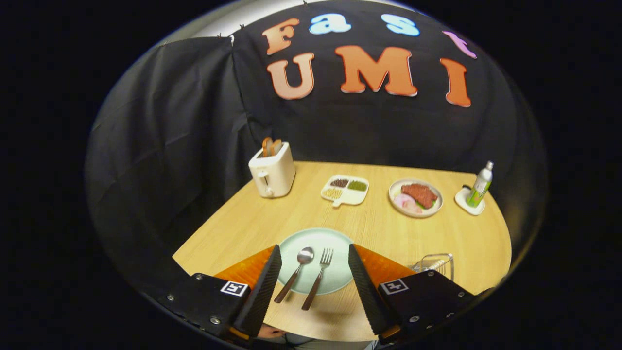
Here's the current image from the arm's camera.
Of the spoon at [297, 270] and the white toaster at [272, 170], the one farther from the camera is the white toaster.
The distance from the camera to the pale green plate at [330, 240] comes out to 384 mm.
In this image, the depth of the fork at [319, 275] is roughly 294 mm.
The distance from the camera to the point at [360, 78] comes out to 541 mm.
The distance of the pale green plate at [330, 240] from the white toaster at [272, 170] is about 337 mm.
In camera coordinates, the point at [223, 135] has a depth of 844 mm.
